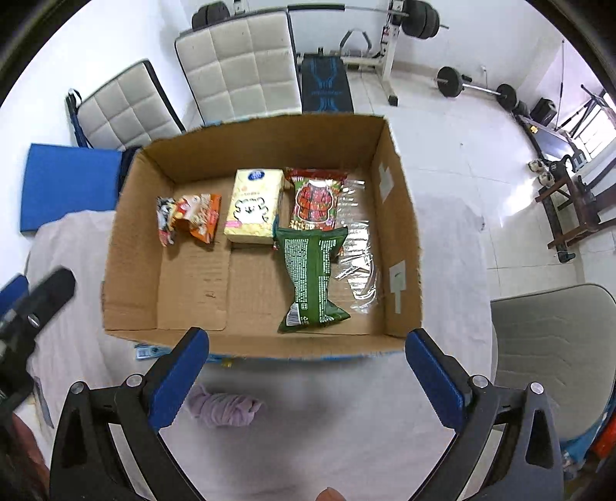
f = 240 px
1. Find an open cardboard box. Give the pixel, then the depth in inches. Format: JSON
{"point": [131, 238], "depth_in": 9.6}
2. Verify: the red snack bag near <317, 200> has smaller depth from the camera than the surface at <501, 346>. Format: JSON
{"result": true}
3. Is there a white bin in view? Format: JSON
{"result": false}
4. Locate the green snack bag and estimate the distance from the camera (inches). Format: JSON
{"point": [312, 273], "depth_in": 9.3}
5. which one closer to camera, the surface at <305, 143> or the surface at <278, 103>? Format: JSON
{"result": "surface at <305, 143>"}
